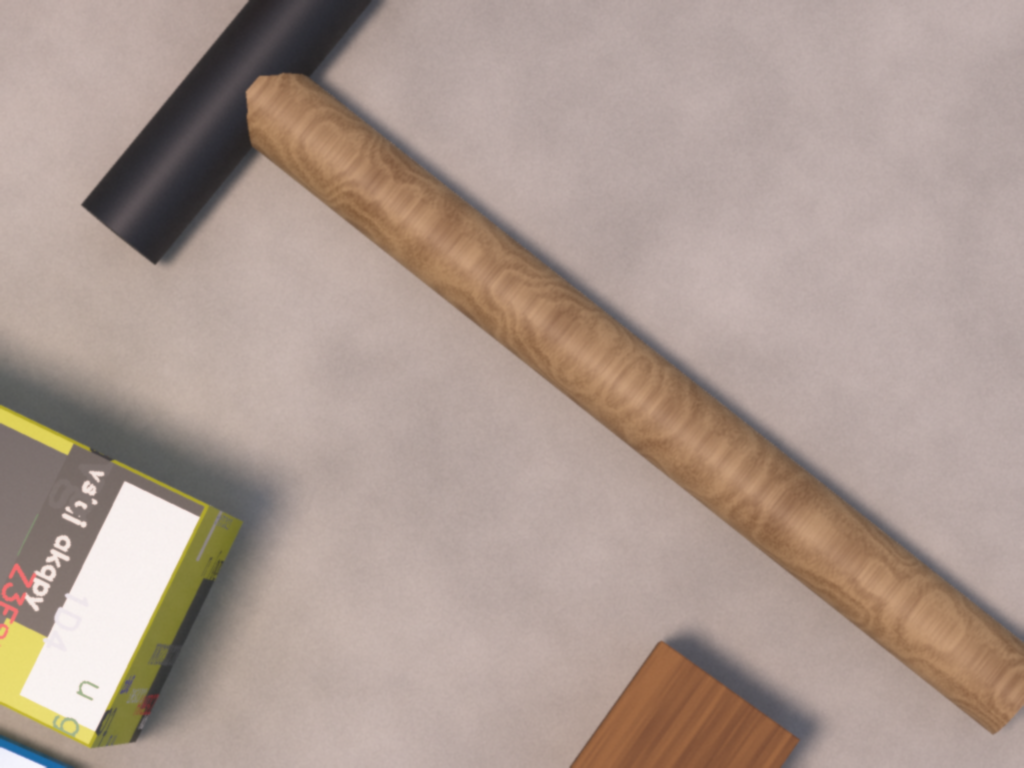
[INFO] depth of point (801, 666): 785 mm
[INFO] camera range to point (828, 527): 763 mm
[INFO] point (61, 684) distance from lens: 714 mm
[INFO] point (801, 666) / point (800, 298) distance: 102 mm
[INFO] depth of point (800, 298): 796 mm
[INFO] straight-line distance point (209, 122) to point (61, 684): 163 mm
[INFO] distance point (828, 527) to point (986, 502): 53 mm
[INFO] depth reading for point (986, 502): 789 mm
